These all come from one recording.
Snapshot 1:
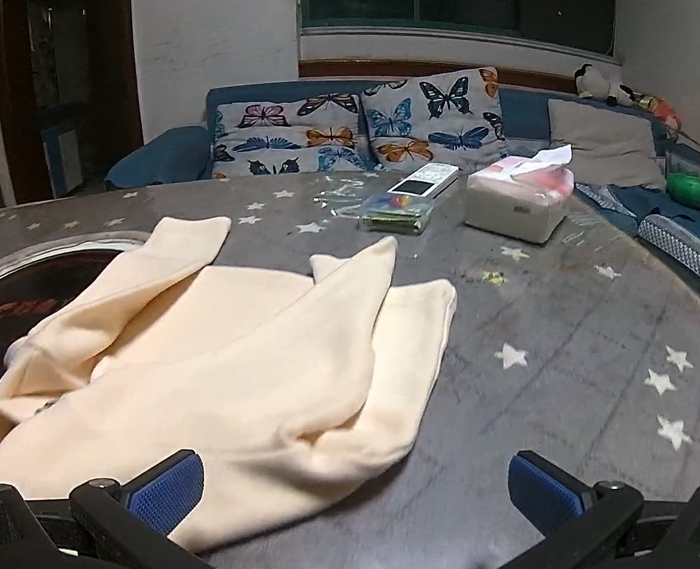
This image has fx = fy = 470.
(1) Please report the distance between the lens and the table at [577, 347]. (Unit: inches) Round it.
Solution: Somewhere near 11 inches.
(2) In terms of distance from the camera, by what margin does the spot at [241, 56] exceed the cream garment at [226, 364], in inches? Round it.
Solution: It's 69 inches deeper.
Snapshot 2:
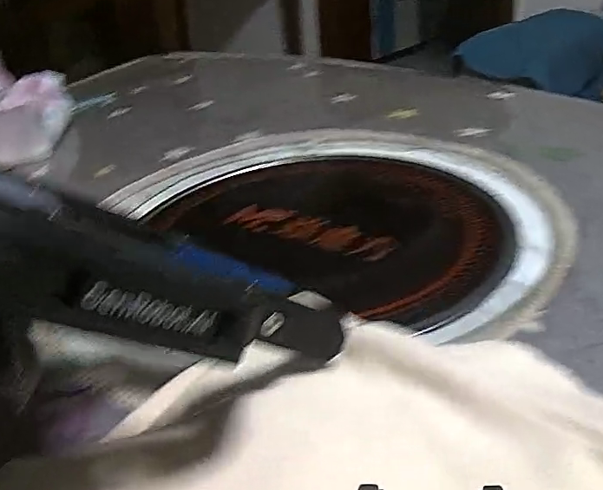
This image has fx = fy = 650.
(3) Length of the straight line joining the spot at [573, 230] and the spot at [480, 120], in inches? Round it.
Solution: Around 8 inches, point to point.
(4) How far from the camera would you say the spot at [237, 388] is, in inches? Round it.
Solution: I'd estimate 9 inches.
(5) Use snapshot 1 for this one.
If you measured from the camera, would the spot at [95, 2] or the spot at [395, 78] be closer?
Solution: the spot at [395, 78]
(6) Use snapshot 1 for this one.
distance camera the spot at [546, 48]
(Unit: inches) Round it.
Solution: Estimated at 96 inches.
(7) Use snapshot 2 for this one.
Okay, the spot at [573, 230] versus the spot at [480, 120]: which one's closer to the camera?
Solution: Going with the spot at [573, 230].
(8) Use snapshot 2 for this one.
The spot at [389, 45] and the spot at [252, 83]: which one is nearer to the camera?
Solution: The spot at [252, 83] is in front.
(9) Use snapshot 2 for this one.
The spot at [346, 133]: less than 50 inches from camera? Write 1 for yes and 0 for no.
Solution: 1
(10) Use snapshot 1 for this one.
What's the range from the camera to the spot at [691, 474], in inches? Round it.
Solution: It's about 7 inches away.
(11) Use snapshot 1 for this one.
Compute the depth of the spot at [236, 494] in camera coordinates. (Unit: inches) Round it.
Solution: 7 inches or so.
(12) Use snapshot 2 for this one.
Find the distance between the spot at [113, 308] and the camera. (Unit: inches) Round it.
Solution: Close to 5 inches.
